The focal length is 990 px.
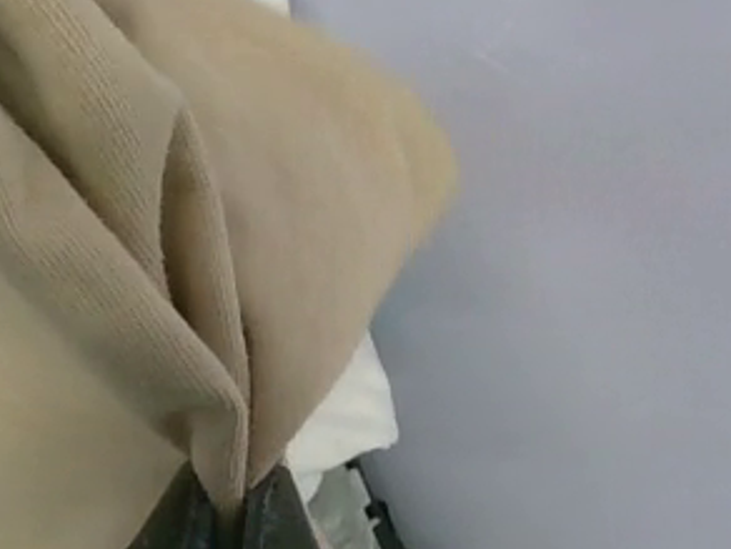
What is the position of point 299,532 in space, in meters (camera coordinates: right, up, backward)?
(-0.008, -0.029, -0.109)

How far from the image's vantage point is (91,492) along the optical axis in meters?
0.147

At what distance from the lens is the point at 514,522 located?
0.466m

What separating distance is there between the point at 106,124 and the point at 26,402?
0.157ft

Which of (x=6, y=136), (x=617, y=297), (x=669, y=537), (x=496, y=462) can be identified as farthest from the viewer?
(x=496, y=462)

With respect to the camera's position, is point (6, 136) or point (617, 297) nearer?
point (6, 136)

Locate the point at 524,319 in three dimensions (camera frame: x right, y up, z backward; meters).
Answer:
(0.063, -0.019, -0.406)

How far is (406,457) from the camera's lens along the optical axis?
1.652 feet

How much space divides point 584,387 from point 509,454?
65 mm

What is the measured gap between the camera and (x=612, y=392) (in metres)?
0.389

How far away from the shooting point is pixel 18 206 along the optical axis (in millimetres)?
123

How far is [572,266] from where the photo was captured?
1.237 ft

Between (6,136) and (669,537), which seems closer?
(6,136)

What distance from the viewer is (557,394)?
1.348 ft

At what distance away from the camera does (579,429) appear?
1.345ft

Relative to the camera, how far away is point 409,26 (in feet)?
1.255

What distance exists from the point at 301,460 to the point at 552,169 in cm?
14.6

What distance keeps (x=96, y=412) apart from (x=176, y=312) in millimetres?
22

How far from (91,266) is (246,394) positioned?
27 mm

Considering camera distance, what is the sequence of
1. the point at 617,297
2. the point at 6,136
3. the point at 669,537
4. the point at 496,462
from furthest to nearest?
the point at 496,462, the point at 669,537, the point at 617,297, the point at 6,136

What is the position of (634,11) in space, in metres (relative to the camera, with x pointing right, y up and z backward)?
(0.081, 0.080, -0.318)

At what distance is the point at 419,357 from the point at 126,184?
1.128ft
